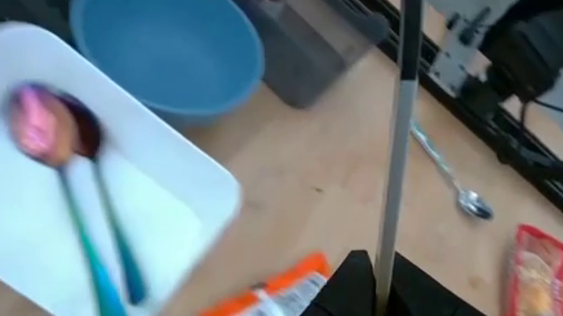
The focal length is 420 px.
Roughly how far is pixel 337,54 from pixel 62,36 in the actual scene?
around 25.7 centimeters
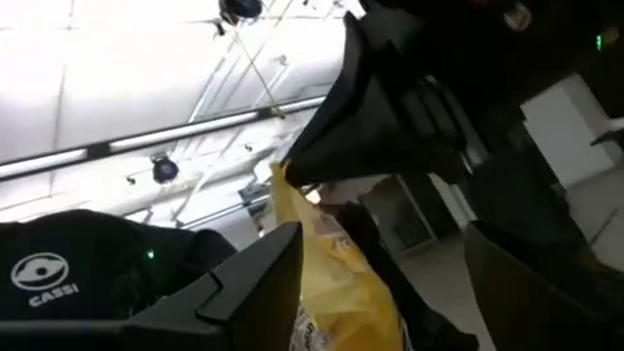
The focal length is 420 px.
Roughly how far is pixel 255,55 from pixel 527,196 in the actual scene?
around 380.7 centimeters
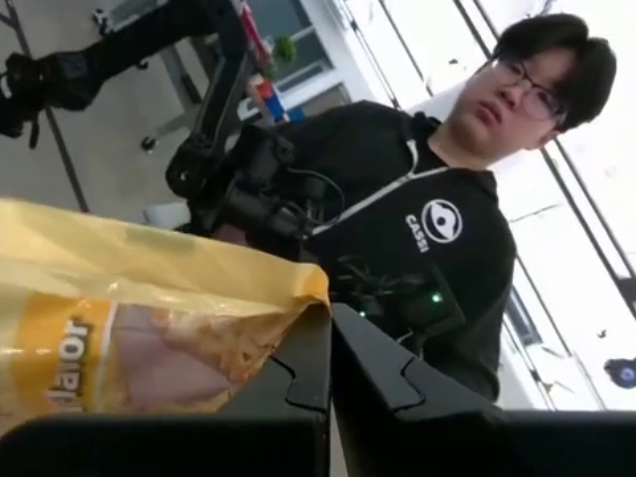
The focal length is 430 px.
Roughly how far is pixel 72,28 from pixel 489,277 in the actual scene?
around 340.0 centimeters
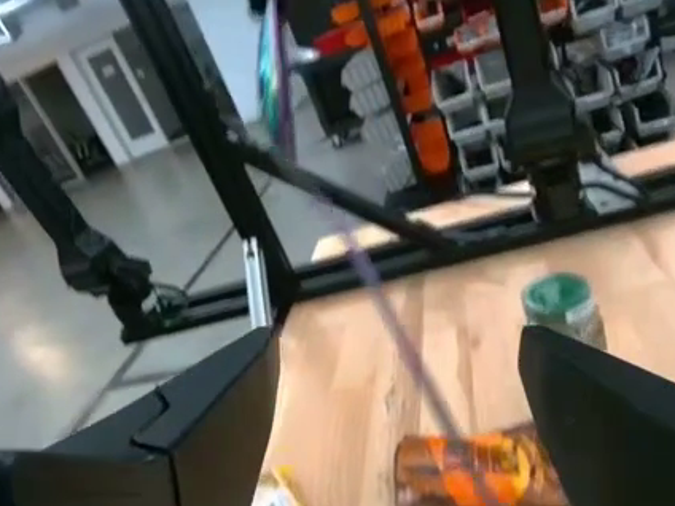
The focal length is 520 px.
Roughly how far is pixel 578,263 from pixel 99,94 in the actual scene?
around 522.1 centimeters
